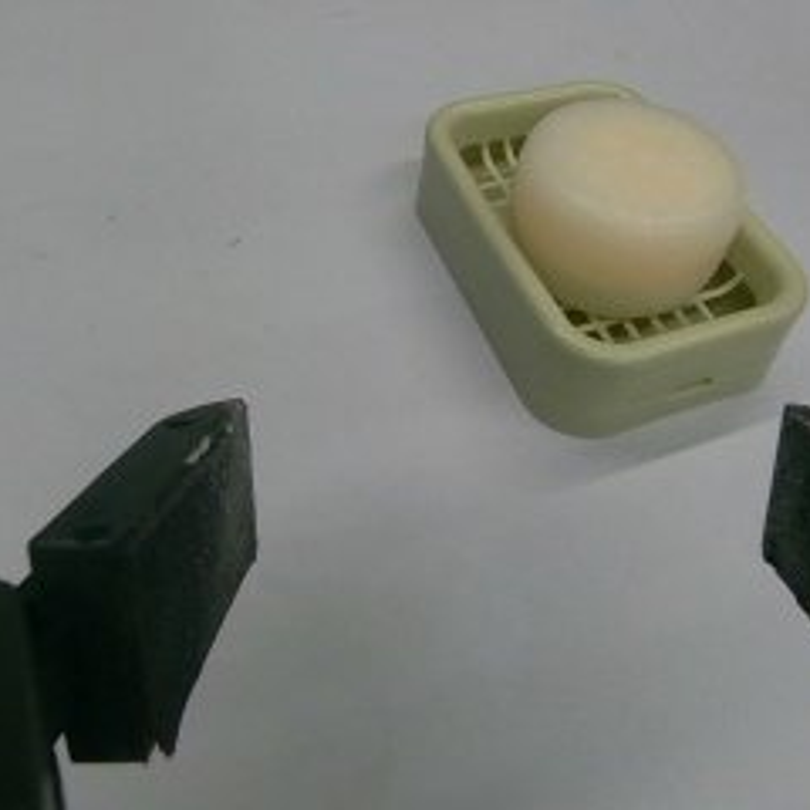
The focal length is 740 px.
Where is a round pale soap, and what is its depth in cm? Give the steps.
Pixel: (626, 204)
Endpoints: (517, 168), (724, 250)
Apparent span = sqrt((724 - 517)**2 + (250 - 168)**2) = 223 px
Actual span ~ 6.2 cm
Distance from the camera = focal length * actual span / apparent span = 740 * 6.2 / 223 = 20.6 cm
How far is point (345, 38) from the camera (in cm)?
32.5
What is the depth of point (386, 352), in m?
0.226
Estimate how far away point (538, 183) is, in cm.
20.4
